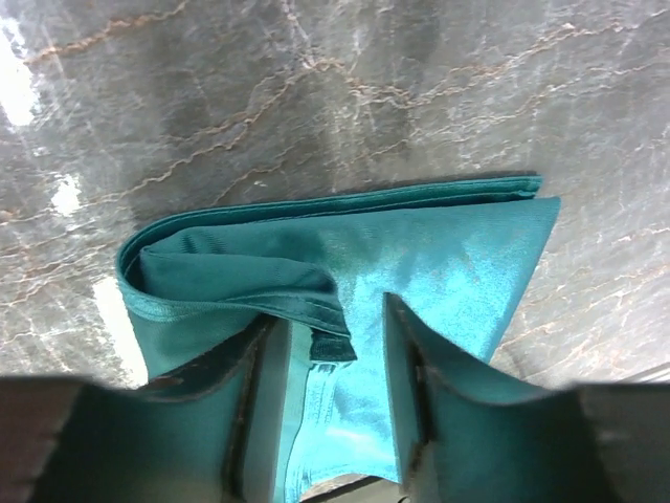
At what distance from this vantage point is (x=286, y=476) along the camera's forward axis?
268mm

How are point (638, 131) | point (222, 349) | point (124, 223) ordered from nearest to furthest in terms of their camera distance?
point (222, 349)
point (124, 223)
point (638, 131)

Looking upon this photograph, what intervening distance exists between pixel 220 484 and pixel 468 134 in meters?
0.127

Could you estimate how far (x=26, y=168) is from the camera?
0.327 feet

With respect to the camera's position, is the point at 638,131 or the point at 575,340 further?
the point at 575,340

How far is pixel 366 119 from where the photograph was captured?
12.4 cm

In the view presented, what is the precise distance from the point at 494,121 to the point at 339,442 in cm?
21.0

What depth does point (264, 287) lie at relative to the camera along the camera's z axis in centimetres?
11.9

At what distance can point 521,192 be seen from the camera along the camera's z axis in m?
0.167

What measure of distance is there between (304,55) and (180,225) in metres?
0.061

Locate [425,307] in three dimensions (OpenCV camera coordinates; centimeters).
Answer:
(3.8, 2.4, 18.4)

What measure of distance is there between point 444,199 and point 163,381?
11.8 centimetres

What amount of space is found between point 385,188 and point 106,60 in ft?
0.293

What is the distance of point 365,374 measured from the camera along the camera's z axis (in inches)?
8.42

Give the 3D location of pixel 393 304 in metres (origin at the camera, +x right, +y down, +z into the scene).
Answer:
(0.017, 0.017, 0.135)

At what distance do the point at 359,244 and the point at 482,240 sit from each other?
0.174ft

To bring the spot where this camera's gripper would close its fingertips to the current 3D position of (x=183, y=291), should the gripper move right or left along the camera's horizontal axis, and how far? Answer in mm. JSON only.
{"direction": "left", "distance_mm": 43}

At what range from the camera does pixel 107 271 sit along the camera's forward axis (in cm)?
12.7

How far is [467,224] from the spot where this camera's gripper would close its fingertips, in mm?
60

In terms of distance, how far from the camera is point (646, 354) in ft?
1.317

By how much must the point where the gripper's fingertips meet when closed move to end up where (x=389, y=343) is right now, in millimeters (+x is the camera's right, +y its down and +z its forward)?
(17, 10, -20)

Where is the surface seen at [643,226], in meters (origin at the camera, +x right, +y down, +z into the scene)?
(0.171, -0.015, 0.230)

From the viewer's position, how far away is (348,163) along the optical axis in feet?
0.434

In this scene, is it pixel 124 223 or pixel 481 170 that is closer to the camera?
pixel 124 223

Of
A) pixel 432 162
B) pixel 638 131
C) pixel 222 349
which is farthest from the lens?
pixel 638 131

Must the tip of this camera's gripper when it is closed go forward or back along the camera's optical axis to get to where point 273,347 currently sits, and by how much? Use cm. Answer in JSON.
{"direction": "back", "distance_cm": 4.2}

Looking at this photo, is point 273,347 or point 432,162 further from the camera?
point 432,162
